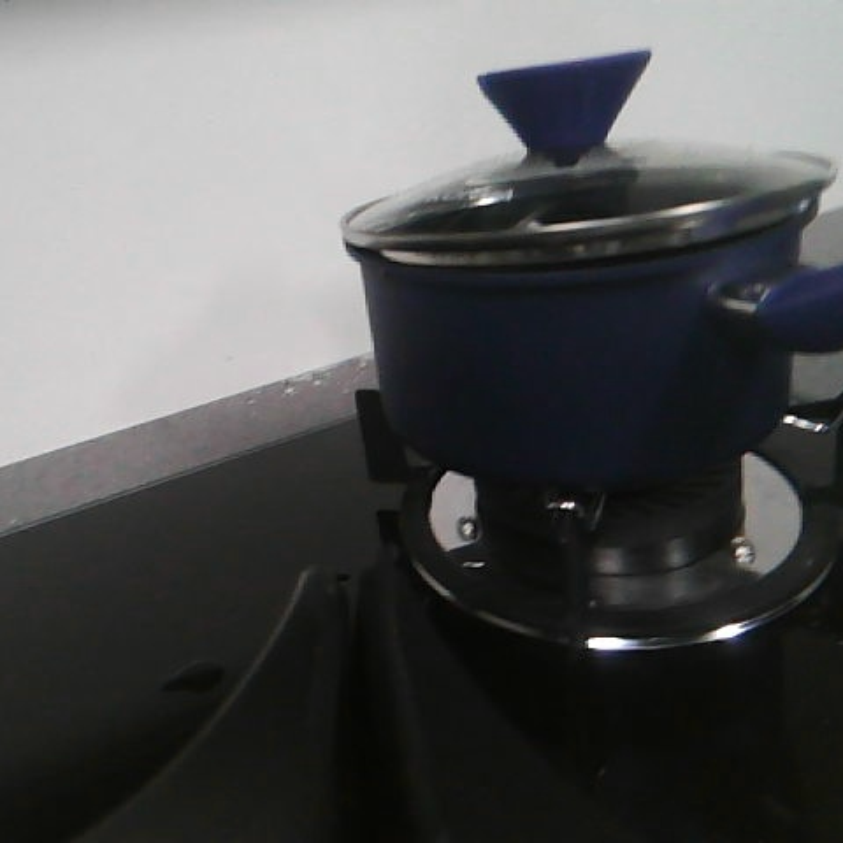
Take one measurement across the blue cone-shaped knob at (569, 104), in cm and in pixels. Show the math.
Actual size ≈ 3.5 cm
Edge pixels: (563, 61), (577, 158)
Apparent size = √((577 - 563)² + (158 - 61)²) = 98 px
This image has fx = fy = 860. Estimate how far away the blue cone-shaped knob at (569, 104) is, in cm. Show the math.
Depth = focal length · actual size / apparent size = 860 · 3.5 / 98 = 30.7 cm
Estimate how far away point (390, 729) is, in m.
0.081
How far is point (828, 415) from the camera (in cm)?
32.9
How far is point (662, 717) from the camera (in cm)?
28.3
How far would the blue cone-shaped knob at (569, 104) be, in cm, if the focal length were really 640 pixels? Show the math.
Depth = focal length · actual size / apparent size = 640 · 3.5 / 98 = 22.9 cm
